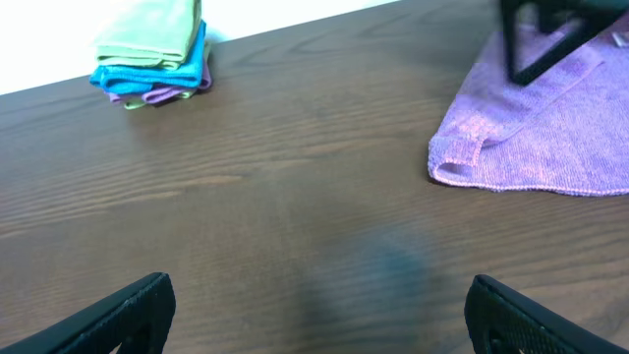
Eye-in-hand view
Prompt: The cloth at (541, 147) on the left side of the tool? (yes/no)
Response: no

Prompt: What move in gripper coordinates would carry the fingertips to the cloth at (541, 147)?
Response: 8.1 inches right, 1.2 inches down, 7.9 inches forward

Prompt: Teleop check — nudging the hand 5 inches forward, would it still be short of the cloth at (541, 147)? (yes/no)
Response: yes

